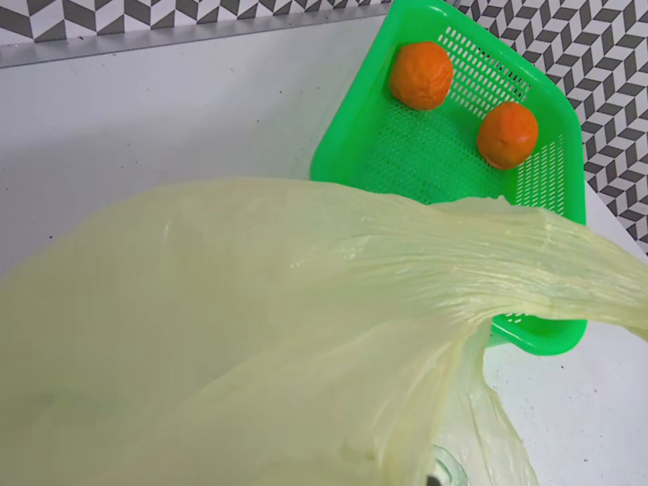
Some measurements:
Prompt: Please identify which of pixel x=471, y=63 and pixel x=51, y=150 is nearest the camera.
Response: Pixel x=51, y=150.

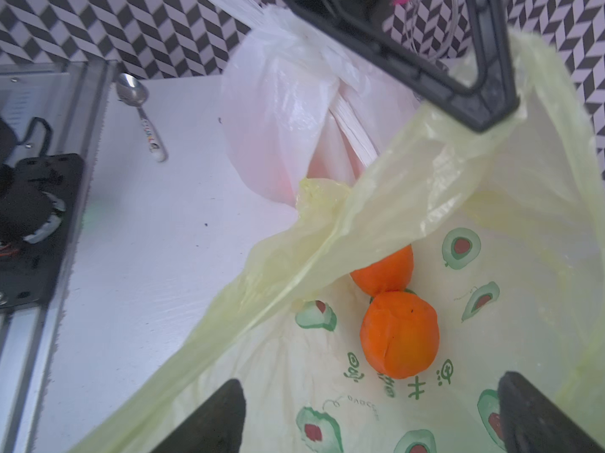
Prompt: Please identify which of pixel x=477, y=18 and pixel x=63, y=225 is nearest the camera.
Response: Pixel x=477, y=18.

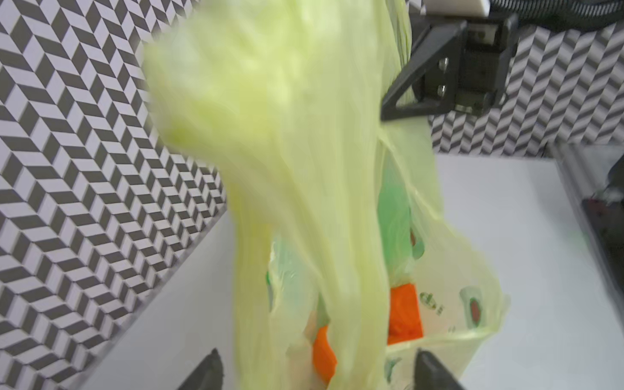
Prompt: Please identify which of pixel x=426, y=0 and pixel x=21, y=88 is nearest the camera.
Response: Pixel x=426, y=0.

